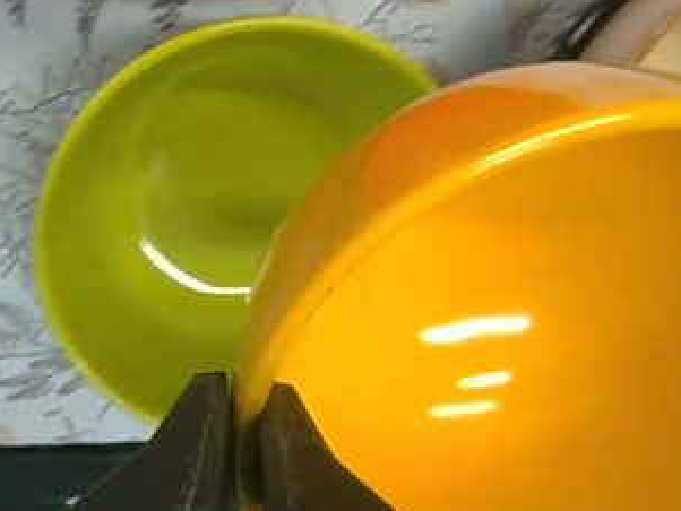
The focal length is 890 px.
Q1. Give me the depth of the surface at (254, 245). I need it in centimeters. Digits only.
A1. 26.7

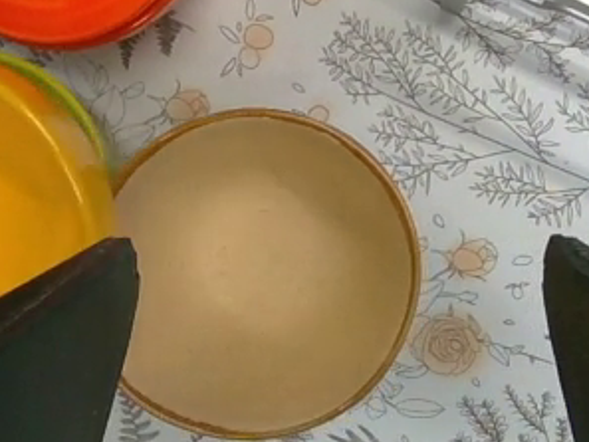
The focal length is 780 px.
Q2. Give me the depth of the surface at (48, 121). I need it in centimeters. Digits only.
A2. 20.6

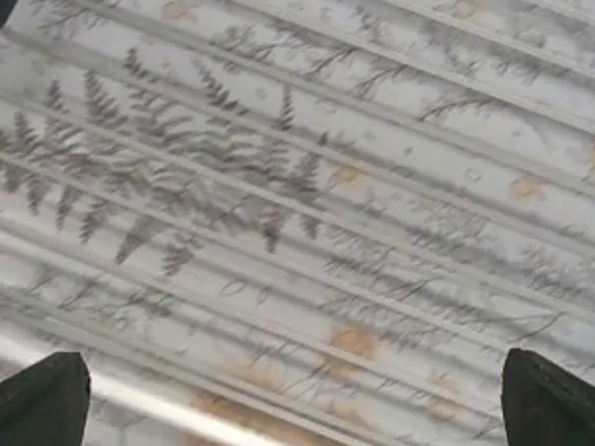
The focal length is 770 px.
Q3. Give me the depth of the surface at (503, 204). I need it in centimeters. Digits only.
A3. 34.1

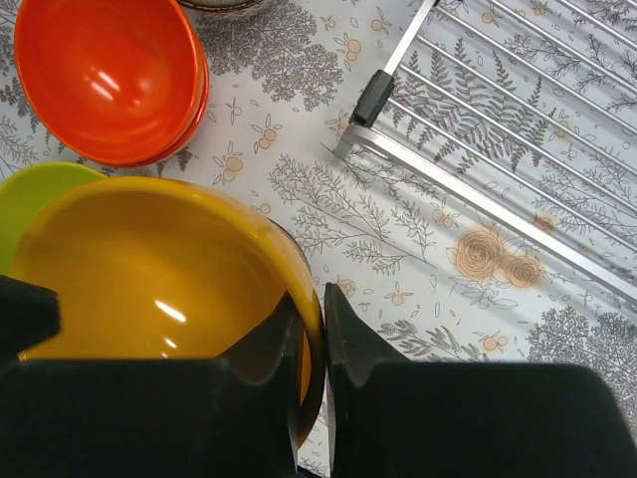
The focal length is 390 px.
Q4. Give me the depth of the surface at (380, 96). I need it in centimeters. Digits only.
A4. 22.6

